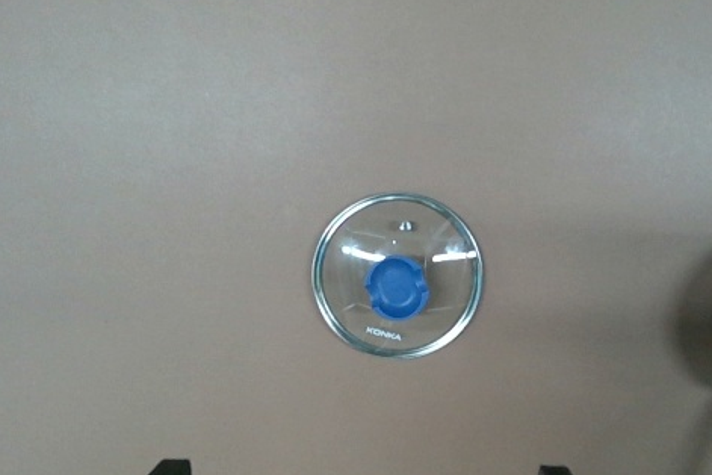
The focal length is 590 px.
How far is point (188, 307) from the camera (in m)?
0.607
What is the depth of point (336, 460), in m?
0.641
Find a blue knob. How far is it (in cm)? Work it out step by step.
Location: (395, 285)
Edges: (386, 257), (407, 318)
Apparent span = sqrt((407 - 386)^2 + (318 - 257)^2) = 65 px
True span: about 6.1 cm
Distance = focal length * true span / apparent span = 590 * 6.1 / 65 = 55.4 cm
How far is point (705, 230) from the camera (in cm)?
59.2
